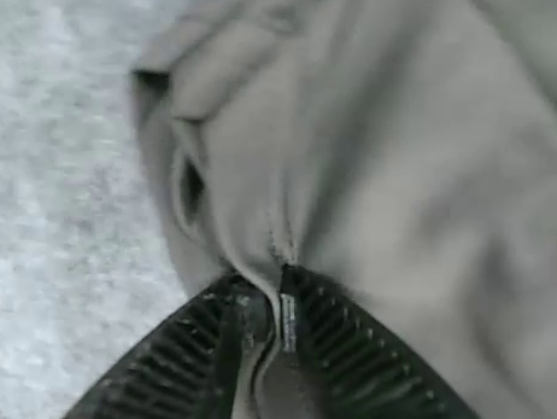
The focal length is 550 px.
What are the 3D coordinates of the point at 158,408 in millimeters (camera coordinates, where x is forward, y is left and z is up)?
(90, 19, -32)

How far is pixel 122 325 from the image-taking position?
0.137 m

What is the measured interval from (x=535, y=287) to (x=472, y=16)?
0.060 meters

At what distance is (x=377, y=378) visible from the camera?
0.093 meters

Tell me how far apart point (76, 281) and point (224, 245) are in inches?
1.58

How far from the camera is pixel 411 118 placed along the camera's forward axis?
103 mm

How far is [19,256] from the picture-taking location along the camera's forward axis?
0.129m

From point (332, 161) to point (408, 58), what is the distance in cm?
2.4

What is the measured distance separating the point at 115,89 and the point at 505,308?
0.094 m

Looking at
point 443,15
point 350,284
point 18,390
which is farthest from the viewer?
point 18,390

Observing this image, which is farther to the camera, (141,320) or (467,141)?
(141,320)

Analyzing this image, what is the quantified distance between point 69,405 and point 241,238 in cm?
7.6

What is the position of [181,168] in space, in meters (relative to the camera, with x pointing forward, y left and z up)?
(0.111, 0.019, 0.008)

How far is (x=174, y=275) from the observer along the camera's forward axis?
0.421ft

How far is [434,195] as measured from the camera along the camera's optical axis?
0.359 feet

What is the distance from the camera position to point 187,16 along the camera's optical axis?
10.0 centimetres

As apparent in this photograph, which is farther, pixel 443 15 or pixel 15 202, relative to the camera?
pixel 15 202

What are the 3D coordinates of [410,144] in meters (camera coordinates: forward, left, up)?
(0.105, -0.026, 0.013)

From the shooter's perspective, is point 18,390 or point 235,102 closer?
point 235,102

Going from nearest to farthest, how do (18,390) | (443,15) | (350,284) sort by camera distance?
(443,15)
(350,284)
(18,390)

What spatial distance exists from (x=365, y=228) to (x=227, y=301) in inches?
1.29

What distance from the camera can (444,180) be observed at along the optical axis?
10.8 cm

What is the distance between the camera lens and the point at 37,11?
0.103m
